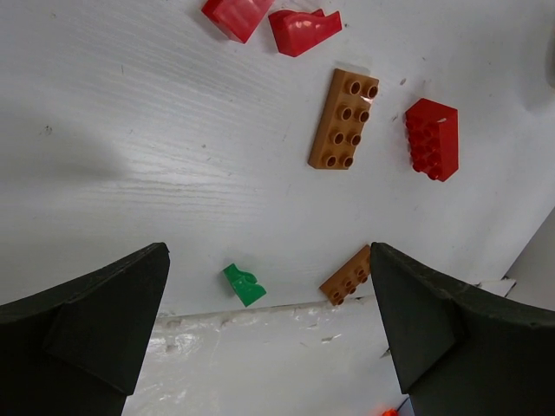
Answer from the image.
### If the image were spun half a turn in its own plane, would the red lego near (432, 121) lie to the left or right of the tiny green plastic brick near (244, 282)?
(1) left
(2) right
1

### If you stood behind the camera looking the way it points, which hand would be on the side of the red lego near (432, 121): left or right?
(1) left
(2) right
2

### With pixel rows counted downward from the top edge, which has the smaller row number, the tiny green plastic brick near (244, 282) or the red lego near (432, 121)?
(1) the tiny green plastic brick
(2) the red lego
2

